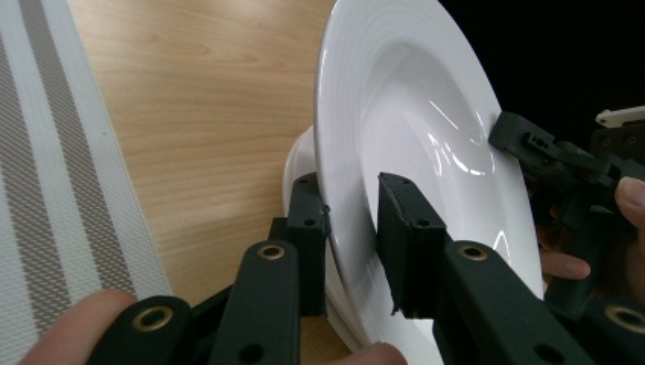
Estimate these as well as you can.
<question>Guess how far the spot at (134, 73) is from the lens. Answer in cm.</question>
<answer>21.8</answer>
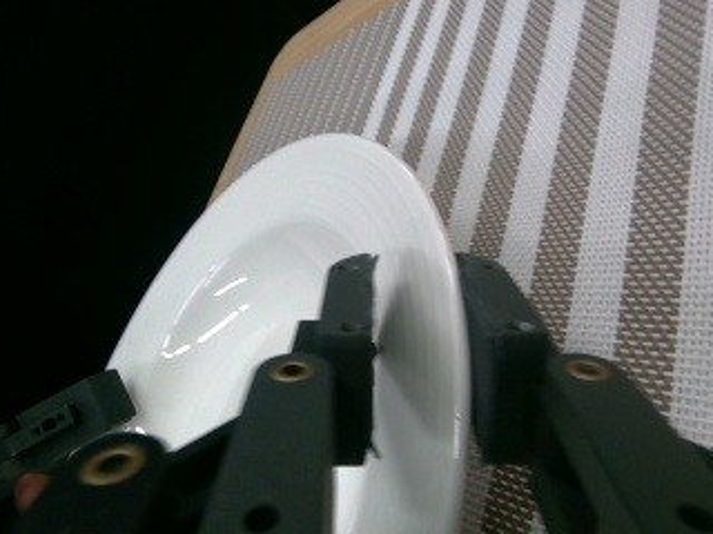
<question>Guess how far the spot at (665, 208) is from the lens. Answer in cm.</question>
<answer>10.4</answer>
